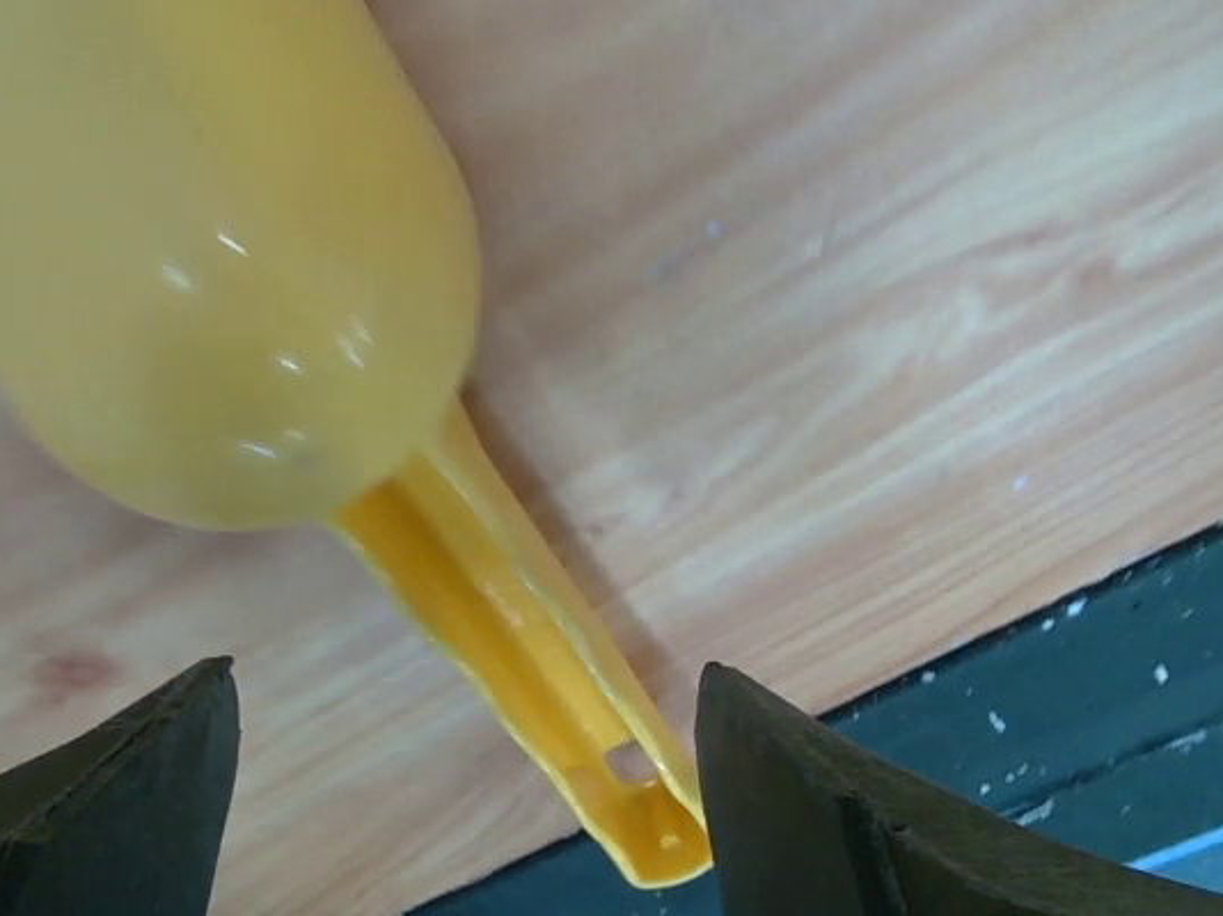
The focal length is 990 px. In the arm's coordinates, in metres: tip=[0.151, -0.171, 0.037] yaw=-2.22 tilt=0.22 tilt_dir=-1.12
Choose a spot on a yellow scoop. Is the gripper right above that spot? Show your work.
Yellow scoop: at (154, 170)
Going straight down, the gripper lands at: (454, 594)
Gap right in the image ≈ -0.031 m
Gap up in the image ≈ 0.077 m
Image right, in the arm's axes = (cos(yaw), sin(yaw)) = (cos(-2.22), sin(-2.22)) = (-0.605, -0.797)
Image up, in the arm's axes = (-sin(yaw), cos(yaw)) = (0.797, -0.605)
Move = gap right × image right + gap up × image up = -0.031 × (-0.605, -0.797) + 0.077 × (0.797, -0.605) = (0.080, -0.022) m
New position = tip + move = (0.151, -0.171) + (0.080, -0.022) = (0.231, -0.193) m
Distance to move = √(0.080² + (-0.022)²) = 0.083 m
Lined up (within 0.02 m)? 0.083 ≥ 0.02, so no
